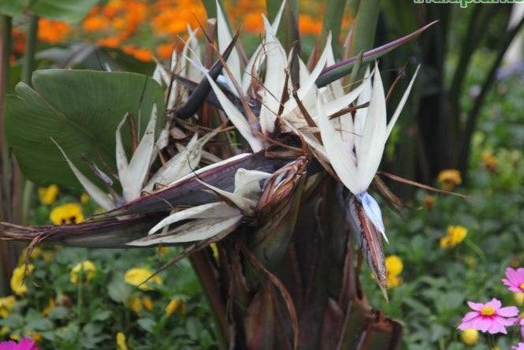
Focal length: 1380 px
The estimated depth of the strelitzia nicolai flower at (360,143) from the camera is 1.84 metres.
The estimated depth of pixel (406,8) from the camera is 2.88 metres.
The estimated depth of the large green leaf at (75,120) from the camera is 1.93 metres.
The estimated depth of pixel (133,122) from the camera is 1.94 metres.
The estimated depth of the white petal at (373,135) from the camera is 1.83 metres.
The estimated depth of pixel (329,214) from the camera is 2.08 metres.
The distance from the camera to the pink cosmos flower at (489,317) comes out to 1.89 metres.
The Euclidean distance from the large green leaf at (75,120) to the strelitzia nicolai flower at (360,143) measures 0.40 metres.
